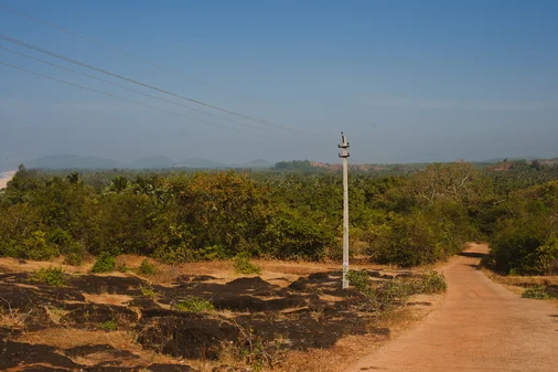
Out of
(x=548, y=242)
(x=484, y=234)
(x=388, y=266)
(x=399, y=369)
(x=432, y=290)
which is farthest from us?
(x=484, y=234)

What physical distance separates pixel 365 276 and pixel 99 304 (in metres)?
11.0

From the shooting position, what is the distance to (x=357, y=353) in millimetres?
11520

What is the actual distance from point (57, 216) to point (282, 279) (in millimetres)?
17140

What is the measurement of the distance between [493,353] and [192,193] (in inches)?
950

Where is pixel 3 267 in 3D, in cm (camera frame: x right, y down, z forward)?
(-1320, 392, 2493)

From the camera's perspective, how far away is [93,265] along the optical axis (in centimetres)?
2953

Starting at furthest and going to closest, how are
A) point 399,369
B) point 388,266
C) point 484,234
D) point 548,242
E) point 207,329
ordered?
point 484,234, point 388,266, point 548,242, point 207,329, point 399,369

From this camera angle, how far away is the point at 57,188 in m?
36.2

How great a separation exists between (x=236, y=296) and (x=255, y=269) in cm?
950

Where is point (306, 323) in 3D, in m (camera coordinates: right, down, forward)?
(0.74, 3.79, 14.04)

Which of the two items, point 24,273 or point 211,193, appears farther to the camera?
point 211,193

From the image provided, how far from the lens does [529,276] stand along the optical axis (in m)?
26.0

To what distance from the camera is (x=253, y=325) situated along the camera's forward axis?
13787 millimetres

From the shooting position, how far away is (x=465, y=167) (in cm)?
6361

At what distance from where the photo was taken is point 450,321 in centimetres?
1474

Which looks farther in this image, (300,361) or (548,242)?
(548,242)

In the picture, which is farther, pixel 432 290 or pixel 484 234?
pixel 484 234

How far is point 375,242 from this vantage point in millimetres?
34178

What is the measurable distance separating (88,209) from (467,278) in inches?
930

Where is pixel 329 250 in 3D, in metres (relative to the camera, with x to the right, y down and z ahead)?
(3.33, 4.25, 33.86)

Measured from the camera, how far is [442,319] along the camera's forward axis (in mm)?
15169

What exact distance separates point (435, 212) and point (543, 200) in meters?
10.9
